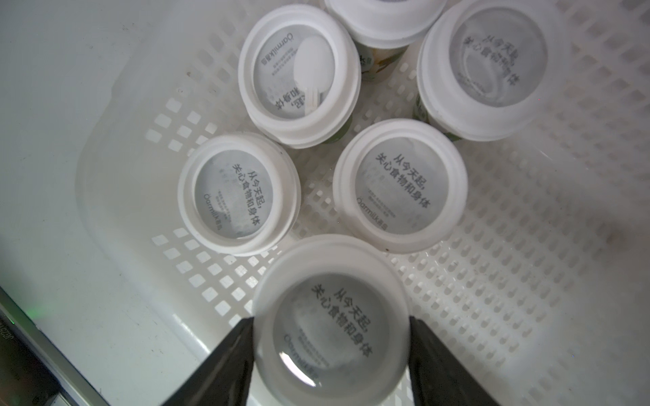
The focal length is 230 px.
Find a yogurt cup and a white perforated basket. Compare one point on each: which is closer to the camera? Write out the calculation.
Yogurt cup: at (240, 182), depth ≈ 13.8 cm
White perforated basket: at (529, 288), depth ≈ 18.7 cm
Depths: 13.8 < 18.7
Answer: yogurt cup
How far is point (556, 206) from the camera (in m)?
0.185
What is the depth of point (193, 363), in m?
0.225
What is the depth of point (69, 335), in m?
0.242
